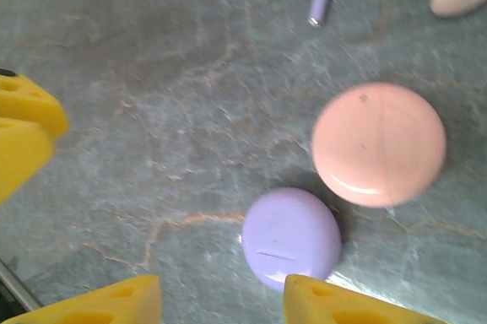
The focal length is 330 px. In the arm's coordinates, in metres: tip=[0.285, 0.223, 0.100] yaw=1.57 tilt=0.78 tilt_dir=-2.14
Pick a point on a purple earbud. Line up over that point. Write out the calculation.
Purple earbud: pixel (320, 3)
Spot straight below the gripper: (317, 238)
Gap right in the image: about -0.006 m
Gap up in the image: about 0.104 m
Image right, in the arm's axes = (cos(yaw), sin(yaw)) = (cos(1.57), sin(1.57)) = (0.001, 1.000)
Image up, in the arm's axes = (-sin(yaw), cos(yaw)) = (-1.000, 0.001)
Move = gap right * image right + gap up * image up = -0.006 * (0.001, 1.000) + 0.104 * (-1.000, 0.001) = (-0.104, -0.006) m
Goal = tip + move = (0.285, 0.223) + (-0.104, -0.006) = (0.181, 0.217) m
Distance to move = sqrt((-0.104)^2 + (-0.006)^2) = 0.104 m
Lined up to begin with (within 0.02 m)? 0.104 >= 0.02, so no
